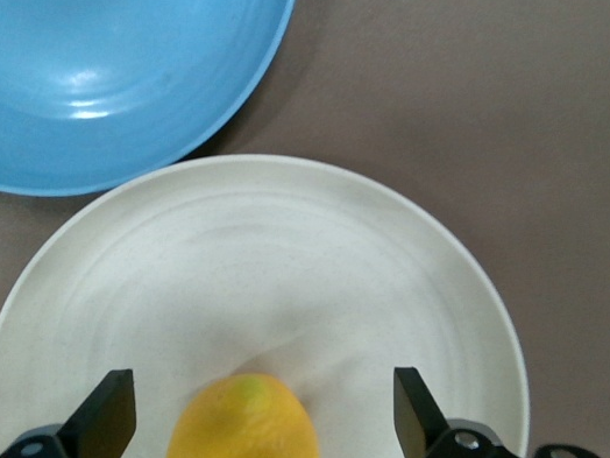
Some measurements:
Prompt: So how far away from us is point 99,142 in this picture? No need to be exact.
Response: About 7 inches.

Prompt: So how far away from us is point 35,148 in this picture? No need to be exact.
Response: About 7 inches.

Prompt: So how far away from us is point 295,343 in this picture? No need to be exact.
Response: About 8 inches.

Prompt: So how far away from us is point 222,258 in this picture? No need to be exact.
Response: About 8 inches.

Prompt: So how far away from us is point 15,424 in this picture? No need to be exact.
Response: About 7 inches.

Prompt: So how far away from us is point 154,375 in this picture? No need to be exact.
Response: About 8 inches.

